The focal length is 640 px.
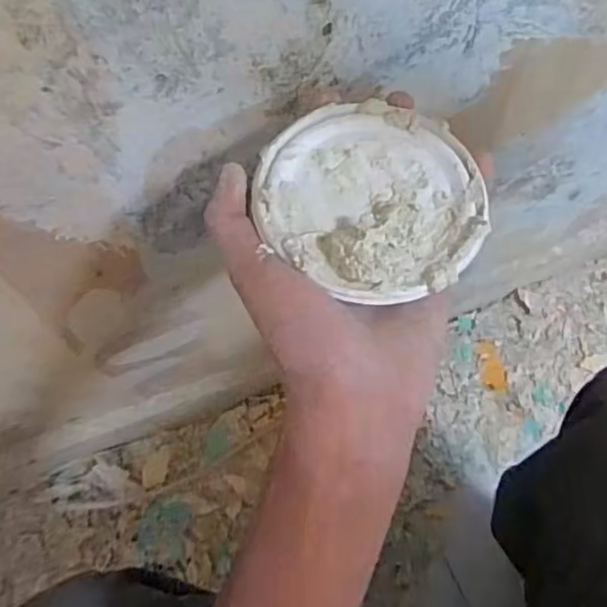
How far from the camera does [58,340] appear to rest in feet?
1.80

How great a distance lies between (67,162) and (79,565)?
0.63 meters

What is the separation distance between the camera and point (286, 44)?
0.976 feet

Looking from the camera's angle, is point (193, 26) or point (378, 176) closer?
point (193, 26)

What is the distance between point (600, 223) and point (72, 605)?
0.67 m

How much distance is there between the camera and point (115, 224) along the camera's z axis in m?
0.41

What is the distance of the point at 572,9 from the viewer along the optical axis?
347mm

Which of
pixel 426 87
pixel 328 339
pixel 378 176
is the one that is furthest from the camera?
pixel 426 87

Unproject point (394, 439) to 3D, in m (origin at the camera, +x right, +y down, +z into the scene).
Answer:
(0.039, 0.051, 0.276)

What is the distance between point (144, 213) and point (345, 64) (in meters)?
0.16

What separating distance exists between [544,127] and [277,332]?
341mm

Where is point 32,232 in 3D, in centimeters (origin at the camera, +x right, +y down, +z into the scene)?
(-15.2, -4.5, 37.9)

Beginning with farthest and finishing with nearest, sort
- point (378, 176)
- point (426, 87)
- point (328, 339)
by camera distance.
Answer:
point (426, 87) > point (378, 176) > point (328, 339)

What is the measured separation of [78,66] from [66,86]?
1.3 cm

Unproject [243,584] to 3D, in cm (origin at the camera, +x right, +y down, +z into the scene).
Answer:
(-2.4, 11.7, 32.0)

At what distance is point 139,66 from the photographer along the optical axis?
0.28 meters

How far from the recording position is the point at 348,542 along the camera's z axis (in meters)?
0.29

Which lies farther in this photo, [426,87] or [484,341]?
[484,341]

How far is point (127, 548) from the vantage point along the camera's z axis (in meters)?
0.84

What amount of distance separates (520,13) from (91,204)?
273 mm

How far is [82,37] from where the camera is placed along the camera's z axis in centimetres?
25.5

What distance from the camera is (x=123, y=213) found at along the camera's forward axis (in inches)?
15.60
